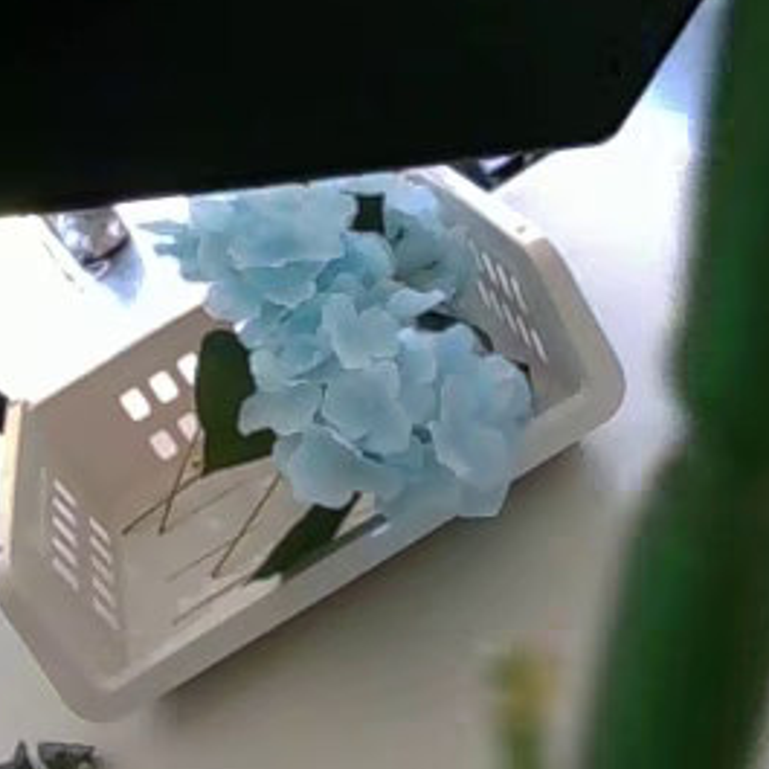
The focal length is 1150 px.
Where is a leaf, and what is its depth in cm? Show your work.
Location: (221, 378)
Edges: (226, 328), (238, 461)
Span in pixels = √((238 − 226)² + (461 − 328)²) = 134 px
Physical span ≈ 7.7 cm
Depth = focal length × physical span / span in pixels = 1150 × 7.7 / 134 = 66.1 cm
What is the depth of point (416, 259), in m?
0.734
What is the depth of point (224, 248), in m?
0.649
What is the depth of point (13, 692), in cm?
74.9
